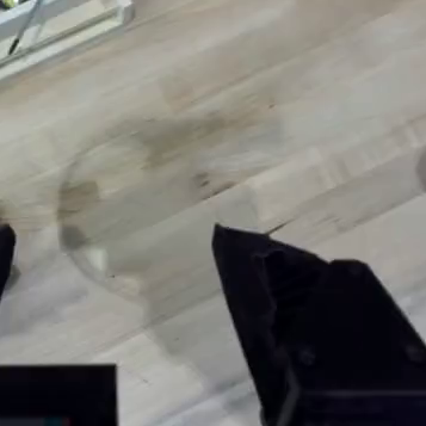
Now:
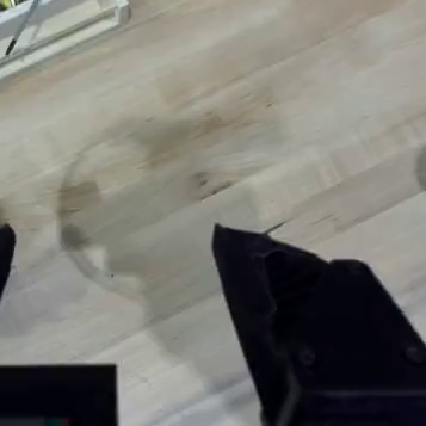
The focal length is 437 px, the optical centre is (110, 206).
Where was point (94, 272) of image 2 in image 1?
[95, 273]
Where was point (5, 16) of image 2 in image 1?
[8, 15]
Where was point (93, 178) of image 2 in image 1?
[94, 178]
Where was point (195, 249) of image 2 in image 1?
[196, 250]
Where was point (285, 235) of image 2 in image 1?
[286, 236]
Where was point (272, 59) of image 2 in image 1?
[275, 59]
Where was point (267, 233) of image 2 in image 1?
[268, 233]
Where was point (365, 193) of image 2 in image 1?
[367, 195]
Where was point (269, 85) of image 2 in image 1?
[271, 86]
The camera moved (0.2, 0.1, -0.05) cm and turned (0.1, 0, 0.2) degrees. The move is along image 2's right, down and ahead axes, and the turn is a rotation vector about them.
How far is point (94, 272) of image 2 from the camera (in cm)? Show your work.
Match in image 1: (95, 273)
Lens distortion: small
Corrected for the turn = (95, 273) rotated by (-0.1, 0, -0.2) degrees = (95, 274)
Disparity in y = 274 - 272 = 2 px, too small to triangulate
Depth by eye ≈ 43.9 cm
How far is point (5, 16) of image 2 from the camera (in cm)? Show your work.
Match in image 1: (8, 15)
Lens distortion: small
Corrected for the turn = (8, 15) rotated by (-0.1, 0, -0.2) degrees = (7, 16)
Disparity in x = 7 - 5 = 2 px, too small to triangulate
Depth by eye ≈ 40.3 cm
